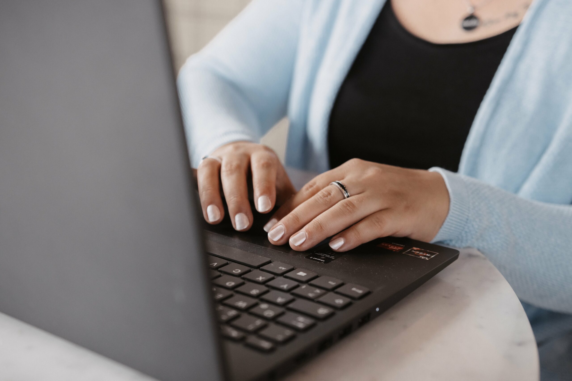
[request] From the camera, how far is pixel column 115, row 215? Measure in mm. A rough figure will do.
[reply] It's 336 mm away.
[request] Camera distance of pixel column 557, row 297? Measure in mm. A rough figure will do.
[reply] I'd estimate 642 mm.
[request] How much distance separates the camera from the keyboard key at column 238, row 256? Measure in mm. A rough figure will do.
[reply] Close to 505 mm.
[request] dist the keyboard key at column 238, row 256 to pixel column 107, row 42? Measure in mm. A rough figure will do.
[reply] About 238 mm.
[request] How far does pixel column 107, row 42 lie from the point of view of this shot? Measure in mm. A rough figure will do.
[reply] Approximately 319 mm.
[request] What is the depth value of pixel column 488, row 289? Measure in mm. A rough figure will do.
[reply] Depth: 506 mm.
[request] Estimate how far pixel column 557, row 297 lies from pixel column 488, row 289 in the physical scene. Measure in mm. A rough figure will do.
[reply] Best guess: 186 mm.
